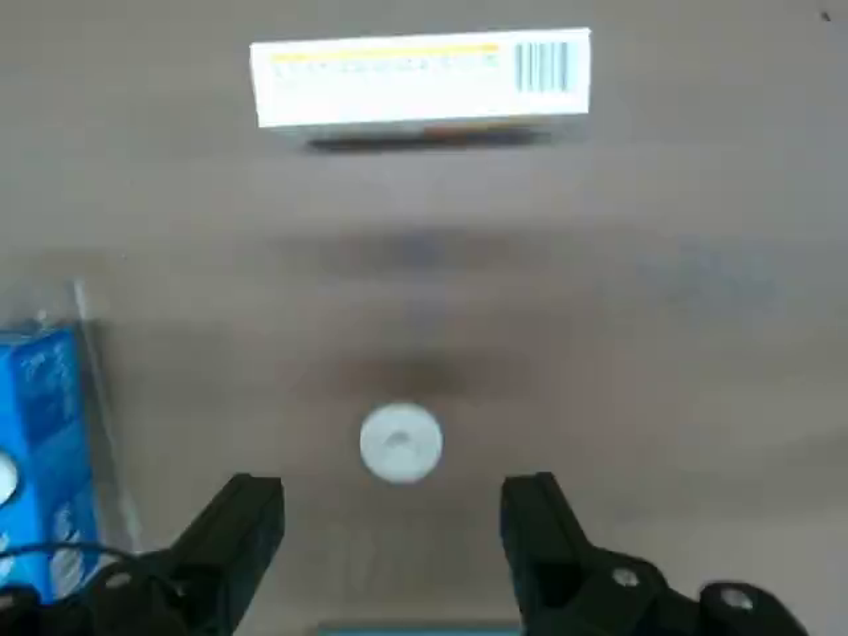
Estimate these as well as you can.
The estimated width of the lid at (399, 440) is 6.1 cm.
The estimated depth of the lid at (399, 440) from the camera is 37.7 cm.
